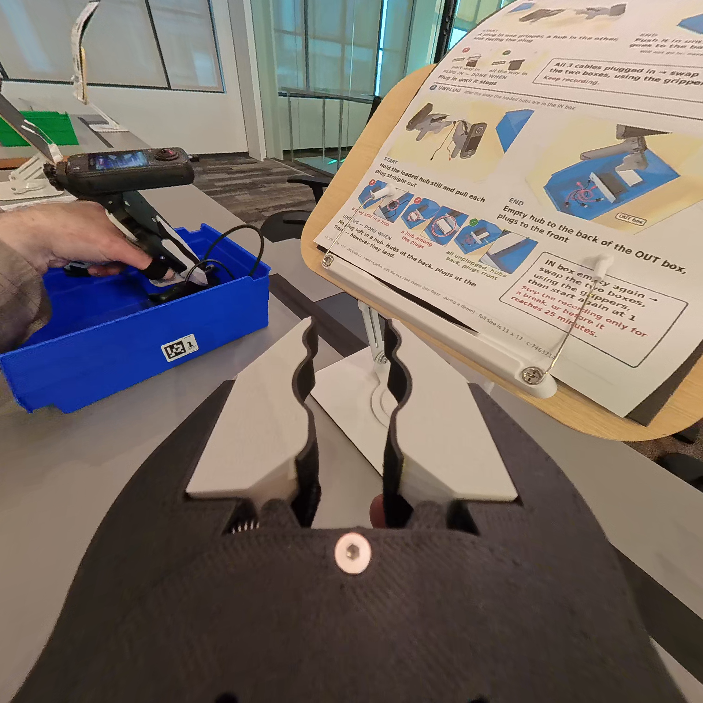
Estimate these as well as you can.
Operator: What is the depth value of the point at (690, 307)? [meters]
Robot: ~0.165 meters
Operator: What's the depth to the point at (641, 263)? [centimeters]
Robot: ~18.3 centimeters
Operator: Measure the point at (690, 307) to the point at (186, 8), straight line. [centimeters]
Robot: ~566.4 centimeters
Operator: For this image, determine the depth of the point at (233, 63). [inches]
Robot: ~157.4 inches
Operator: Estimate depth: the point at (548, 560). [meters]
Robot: ~0.053 meters
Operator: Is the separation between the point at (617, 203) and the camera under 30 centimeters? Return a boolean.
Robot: True
